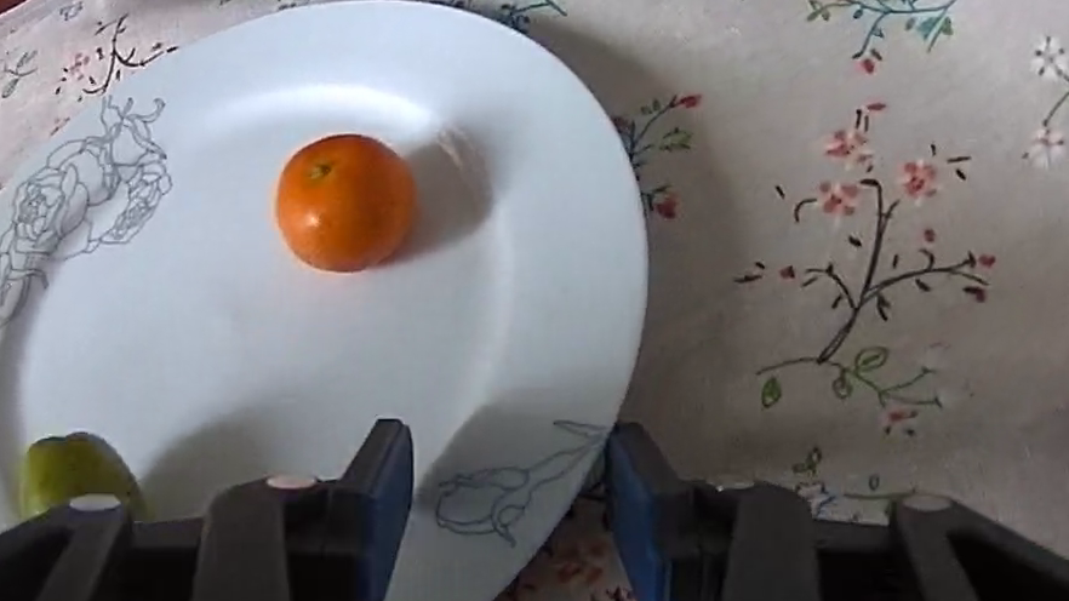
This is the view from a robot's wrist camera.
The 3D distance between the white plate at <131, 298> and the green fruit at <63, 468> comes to 7.4 centimetres.
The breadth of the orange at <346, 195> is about 3.3 centimetres.
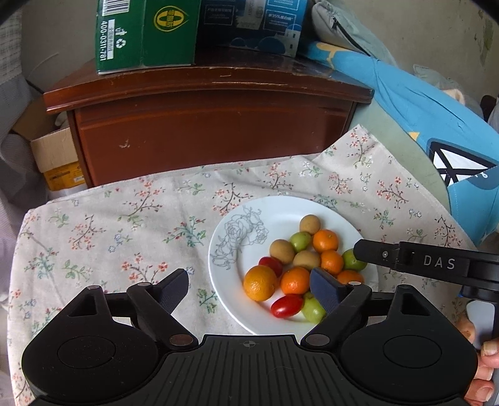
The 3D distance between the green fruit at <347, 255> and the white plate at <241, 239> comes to 12.7 centimetres.
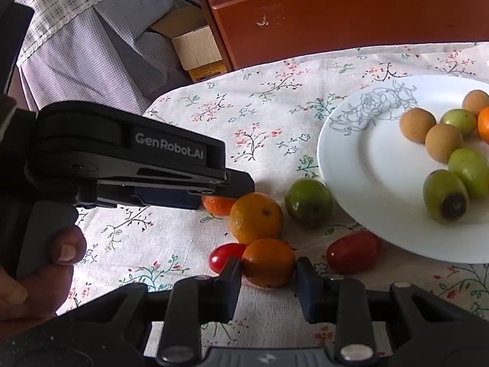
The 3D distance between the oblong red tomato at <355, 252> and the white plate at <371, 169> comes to 7.4 centimetres.
